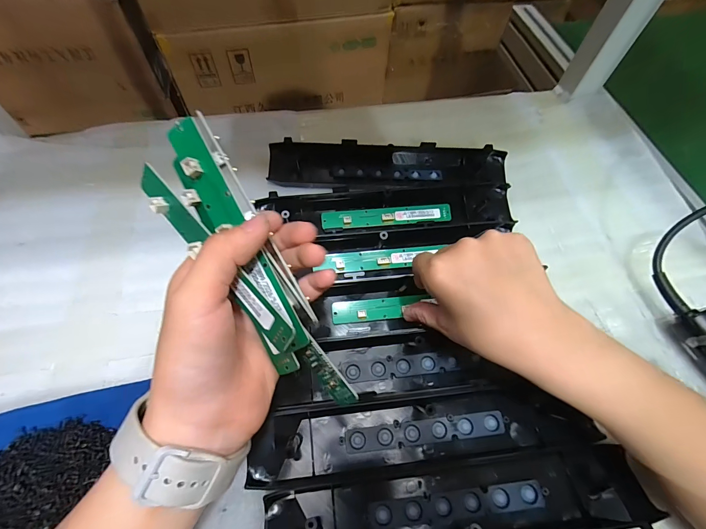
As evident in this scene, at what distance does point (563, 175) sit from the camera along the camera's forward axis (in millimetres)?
409

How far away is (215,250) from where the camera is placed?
15.8cm

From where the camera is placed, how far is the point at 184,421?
149 mm

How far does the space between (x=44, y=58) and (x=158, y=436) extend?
1197 millimetres

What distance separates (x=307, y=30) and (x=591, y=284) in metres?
0.830

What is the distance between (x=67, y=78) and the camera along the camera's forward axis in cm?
95.9

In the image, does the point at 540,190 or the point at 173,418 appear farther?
the point at 540,190

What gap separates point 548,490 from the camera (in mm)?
256

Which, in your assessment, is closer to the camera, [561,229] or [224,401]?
[224,401]

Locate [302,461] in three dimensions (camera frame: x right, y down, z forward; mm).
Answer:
(-39, 150, 262)

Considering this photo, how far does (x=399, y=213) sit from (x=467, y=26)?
0.856 metres

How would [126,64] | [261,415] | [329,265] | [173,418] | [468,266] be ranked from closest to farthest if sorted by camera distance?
[173,418] → [261,415] → [468,266] → [329,265] → [126,64]

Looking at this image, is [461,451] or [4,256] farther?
[4,256]

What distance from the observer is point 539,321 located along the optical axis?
0.204 m

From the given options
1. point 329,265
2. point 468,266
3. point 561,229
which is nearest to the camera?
point 468,266

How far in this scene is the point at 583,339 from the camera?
0.678 feet

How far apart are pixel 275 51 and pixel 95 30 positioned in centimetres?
44.2

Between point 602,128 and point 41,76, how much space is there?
1.326 m

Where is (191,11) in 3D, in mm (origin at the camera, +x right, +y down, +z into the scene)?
(-350, -546, 741)

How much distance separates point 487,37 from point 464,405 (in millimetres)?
1042

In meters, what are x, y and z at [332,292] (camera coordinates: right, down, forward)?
(-0.019, 0.027, 0.320)

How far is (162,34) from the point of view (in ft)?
2.445

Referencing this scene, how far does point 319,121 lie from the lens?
0.454 metres
